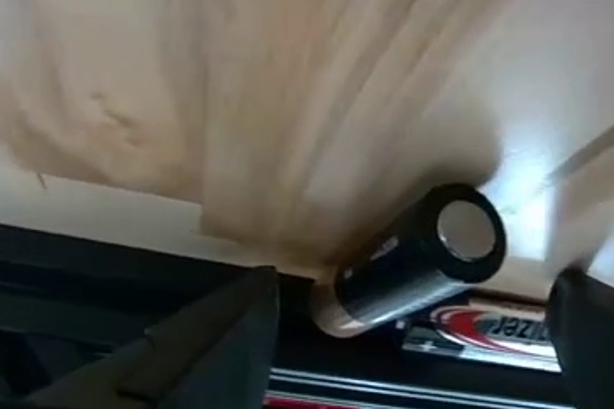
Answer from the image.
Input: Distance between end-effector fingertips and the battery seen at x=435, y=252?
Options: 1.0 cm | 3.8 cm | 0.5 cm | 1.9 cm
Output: 3.8 cm
